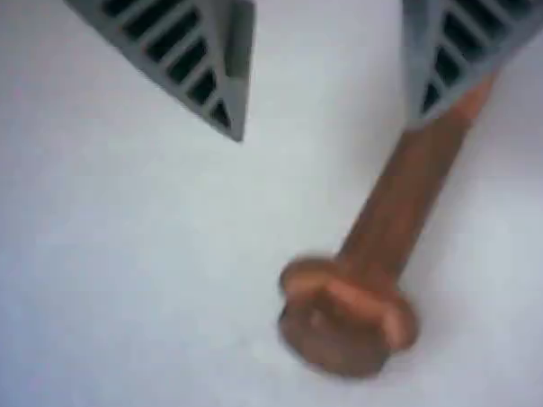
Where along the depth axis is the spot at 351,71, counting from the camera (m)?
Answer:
0.139 meters
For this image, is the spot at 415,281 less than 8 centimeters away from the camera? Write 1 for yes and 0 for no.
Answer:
0
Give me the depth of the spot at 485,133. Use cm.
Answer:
15.5 centimeters
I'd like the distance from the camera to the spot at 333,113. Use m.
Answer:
0.145 meters
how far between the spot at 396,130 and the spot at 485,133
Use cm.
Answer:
3.4 centimeters
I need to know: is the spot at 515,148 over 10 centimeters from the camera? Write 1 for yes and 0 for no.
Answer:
1
